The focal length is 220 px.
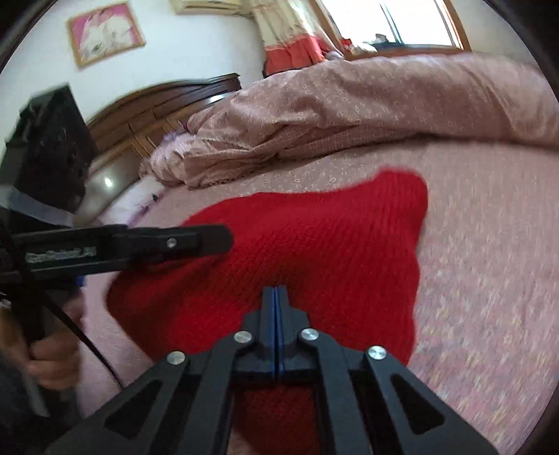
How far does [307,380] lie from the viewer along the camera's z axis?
2.58 inches

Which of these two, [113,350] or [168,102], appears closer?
[113,350]

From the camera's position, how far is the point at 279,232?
13.2cm

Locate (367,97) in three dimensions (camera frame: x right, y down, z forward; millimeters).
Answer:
(165, -240, 277)

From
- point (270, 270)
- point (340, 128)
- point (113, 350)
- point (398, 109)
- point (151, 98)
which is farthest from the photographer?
point (151, 98)

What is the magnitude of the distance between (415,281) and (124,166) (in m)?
1.348

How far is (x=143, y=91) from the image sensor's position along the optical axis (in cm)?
99.9

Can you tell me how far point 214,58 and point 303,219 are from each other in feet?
7.067

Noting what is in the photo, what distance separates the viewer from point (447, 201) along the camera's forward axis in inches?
7.01

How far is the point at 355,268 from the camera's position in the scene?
0.111m

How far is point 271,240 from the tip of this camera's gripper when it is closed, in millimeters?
36

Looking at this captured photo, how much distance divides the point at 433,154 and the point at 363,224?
0.876 feet

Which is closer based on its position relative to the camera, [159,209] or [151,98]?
[159,209]

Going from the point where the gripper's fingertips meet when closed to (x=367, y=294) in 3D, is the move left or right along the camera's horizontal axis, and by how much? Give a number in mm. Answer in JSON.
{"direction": "right", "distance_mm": 50}

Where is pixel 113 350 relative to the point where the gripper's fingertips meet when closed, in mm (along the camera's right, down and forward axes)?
(-211, 113, 71)

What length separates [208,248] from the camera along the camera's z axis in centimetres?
11.9

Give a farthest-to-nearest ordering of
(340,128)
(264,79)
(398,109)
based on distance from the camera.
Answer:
(264,79) → (340,128) → (398,109)

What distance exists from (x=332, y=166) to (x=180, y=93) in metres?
1.526

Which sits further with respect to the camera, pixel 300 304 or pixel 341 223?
pixel 341 223

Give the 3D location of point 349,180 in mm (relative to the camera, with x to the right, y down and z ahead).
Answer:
(115, -85, 289)

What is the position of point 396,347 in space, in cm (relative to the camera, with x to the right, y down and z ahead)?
(6.2, 5.3, 8.2)

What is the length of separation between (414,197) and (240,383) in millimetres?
184

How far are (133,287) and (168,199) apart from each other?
62.3 centimetres

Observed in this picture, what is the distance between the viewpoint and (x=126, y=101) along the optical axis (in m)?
0.935

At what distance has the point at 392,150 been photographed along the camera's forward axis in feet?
0.989

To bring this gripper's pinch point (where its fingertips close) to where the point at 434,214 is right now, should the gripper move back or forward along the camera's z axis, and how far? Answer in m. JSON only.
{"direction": "forward", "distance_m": 0.046}

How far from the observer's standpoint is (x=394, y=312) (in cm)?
9.4
